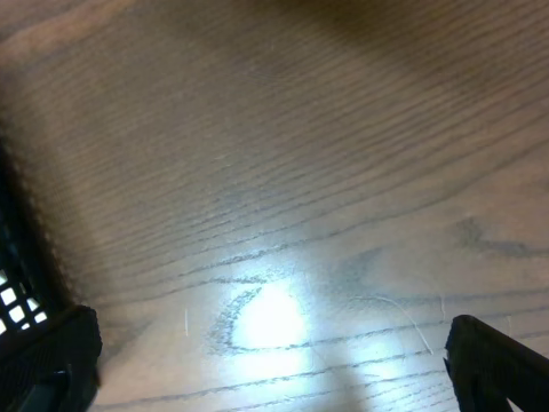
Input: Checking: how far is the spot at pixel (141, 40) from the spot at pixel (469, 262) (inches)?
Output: I'd say 9.2 inches.
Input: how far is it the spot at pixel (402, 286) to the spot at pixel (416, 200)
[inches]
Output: Somewhere around 2.2 inches.
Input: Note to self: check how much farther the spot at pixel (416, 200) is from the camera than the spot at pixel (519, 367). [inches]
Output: Just about 5.8 inches.
